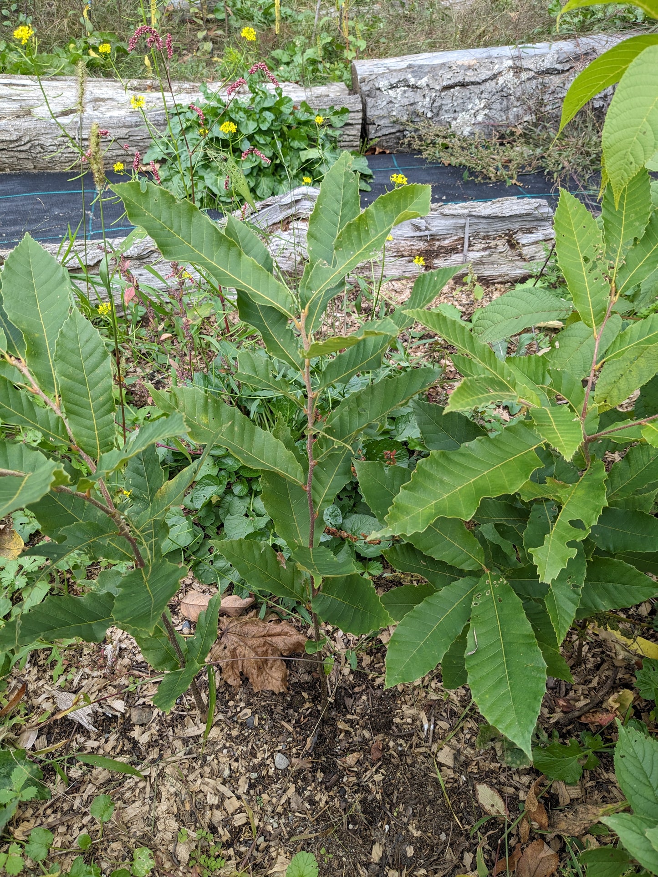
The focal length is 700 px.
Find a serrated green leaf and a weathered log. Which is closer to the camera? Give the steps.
Serrated green leaf: at (504, 660), depth ≈ 66.4 cm
Weathered log: at (473, 87), depth ≈ 230.0 cm
Compare the depths: 66.4 < 230.0
Closer to the camera: serrated green leaf
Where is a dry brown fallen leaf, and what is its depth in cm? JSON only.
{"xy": [256, 651], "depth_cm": 90.3}
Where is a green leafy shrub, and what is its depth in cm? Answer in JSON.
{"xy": [251, 144], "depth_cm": 195.3}
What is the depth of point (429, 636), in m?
0.692
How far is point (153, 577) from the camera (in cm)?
68.7
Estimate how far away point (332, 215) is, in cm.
66.9
